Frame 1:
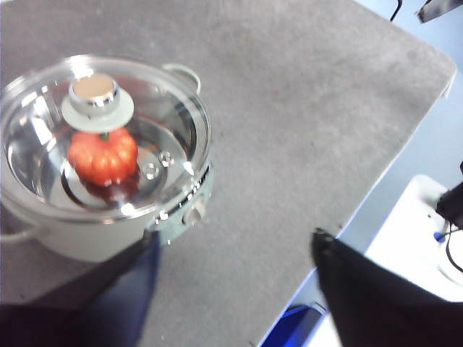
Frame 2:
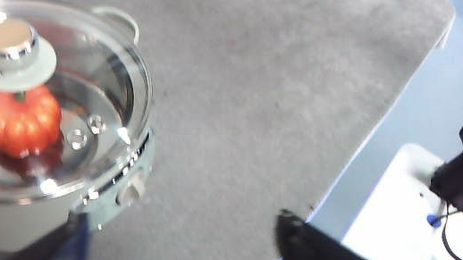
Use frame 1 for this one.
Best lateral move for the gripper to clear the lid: right.
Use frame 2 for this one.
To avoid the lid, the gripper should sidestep right.
